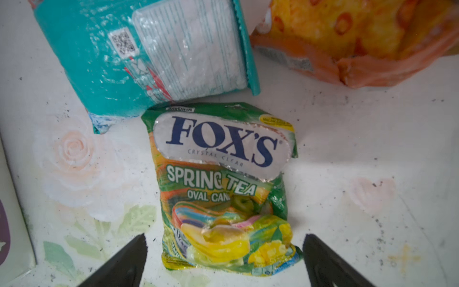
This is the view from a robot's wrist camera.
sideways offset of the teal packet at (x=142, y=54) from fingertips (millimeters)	47 left
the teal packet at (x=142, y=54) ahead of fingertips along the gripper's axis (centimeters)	4.8
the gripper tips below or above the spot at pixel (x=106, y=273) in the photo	above
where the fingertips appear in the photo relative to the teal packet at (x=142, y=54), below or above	below
